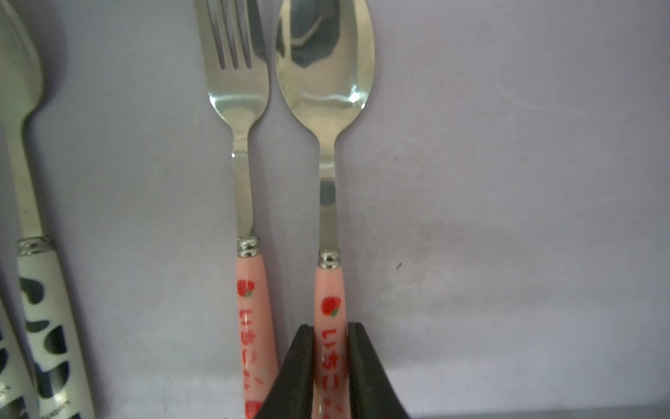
To push the lavender tray near column 508, row 218 off the nearer of the photo's left and right edges, which side of it do I poke, left or right?
(A) left (B) right
A
If this photo were printed as a transparency, would the lavender tray near column 508, row 218 appear on the left or right when viewed face-up?
(A) right (B) left
A
